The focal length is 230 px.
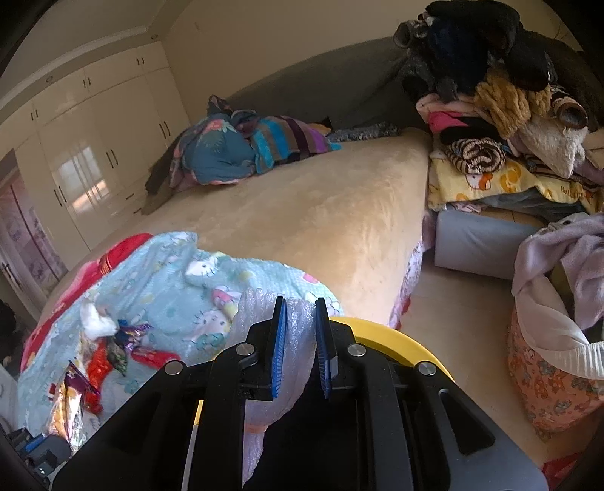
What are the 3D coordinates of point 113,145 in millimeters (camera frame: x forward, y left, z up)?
(1905, 2252, 1236)

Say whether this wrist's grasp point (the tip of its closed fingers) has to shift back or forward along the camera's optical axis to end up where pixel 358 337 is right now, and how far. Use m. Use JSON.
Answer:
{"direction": "forward", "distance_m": 0.084}

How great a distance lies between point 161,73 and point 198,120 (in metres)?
1.010

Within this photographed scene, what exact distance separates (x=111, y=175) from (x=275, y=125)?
2353mm

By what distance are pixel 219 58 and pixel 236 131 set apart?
5.566 feet

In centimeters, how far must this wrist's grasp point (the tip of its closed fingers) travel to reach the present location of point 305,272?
25.5

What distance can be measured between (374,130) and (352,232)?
89.0 centimetres

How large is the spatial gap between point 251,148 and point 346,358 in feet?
3.803

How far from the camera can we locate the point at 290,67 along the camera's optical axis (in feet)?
4.450

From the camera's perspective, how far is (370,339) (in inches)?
8.04

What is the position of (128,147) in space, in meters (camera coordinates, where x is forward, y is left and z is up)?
(2.073, 2.117, 1.229)

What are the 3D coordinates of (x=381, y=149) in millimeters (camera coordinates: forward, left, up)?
(823, -320, 388)

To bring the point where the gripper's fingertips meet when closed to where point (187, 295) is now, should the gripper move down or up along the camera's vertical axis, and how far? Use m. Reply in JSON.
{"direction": "down", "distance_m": 0.046}

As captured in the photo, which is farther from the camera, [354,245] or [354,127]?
[354,127]

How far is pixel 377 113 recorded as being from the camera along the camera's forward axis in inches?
44.48

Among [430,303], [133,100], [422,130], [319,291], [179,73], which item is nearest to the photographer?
[319,291]

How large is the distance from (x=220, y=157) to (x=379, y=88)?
3.139ft

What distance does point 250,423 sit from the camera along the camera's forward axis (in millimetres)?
91

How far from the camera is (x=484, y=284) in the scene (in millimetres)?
683

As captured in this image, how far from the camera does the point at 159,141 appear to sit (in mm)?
2381

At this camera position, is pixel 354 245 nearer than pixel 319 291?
No

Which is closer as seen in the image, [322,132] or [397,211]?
[397,211]

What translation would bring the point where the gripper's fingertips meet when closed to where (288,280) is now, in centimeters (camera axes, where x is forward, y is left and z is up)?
(23.7, 2.0, -1.6)

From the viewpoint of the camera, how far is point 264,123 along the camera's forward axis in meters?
1.098

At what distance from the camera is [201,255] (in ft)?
1.473

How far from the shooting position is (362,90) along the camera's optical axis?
3.606ft

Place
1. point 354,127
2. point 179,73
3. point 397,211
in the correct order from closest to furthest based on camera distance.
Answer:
point 397,211 < point 354,127 < point 179,73
